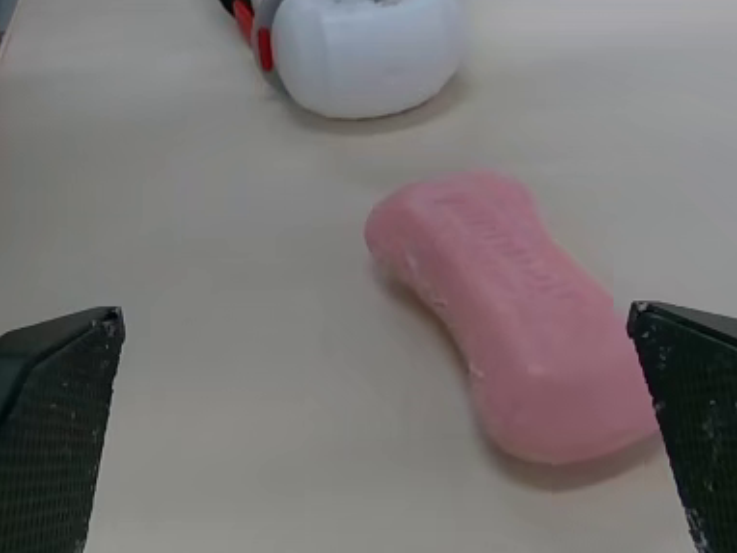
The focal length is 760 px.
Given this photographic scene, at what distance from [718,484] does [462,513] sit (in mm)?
83

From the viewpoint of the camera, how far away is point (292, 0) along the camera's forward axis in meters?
0.257

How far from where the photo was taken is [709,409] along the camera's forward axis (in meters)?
0.087

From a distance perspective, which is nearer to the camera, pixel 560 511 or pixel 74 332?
pixel 74 332

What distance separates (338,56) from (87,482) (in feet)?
0.631

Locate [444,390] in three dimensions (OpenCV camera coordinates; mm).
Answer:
(18, 28, 185)

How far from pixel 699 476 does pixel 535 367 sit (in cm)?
7.1

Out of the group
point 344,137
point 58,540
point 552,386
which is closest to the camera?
point 58,540

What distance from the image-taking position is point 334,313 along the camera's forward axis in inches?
7.98

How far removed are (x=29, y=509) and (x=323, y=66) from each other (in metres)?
0.206

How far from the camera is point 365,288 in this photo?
21.0 cm

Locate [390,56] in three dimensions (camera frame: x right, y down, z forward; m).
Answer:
(0.007, -0.073, 0.251)

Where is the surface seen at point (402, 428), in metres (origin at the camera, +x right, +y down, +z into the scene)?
(0.008, 0.035, 0.177)

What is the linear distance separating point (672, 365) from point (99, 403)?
0.069m

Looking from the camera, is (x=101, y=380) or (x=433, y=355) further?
(x=433, y=355)

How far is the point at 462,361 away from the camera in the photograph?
7.54 inches

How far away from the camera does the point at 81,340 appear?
0.269ft

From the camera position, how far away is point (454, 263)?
0.183 metres

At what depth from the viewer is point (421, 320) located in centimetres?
20.1

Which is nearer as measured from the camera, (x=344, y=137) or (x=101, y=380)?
(x=101, y=380)

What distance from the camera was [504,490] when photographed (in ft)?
0.539

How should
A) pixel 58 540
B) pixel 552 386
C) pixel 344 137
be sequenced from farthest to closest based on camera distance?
pixel 344 137 → pixel 552 386 → pixel 58 540
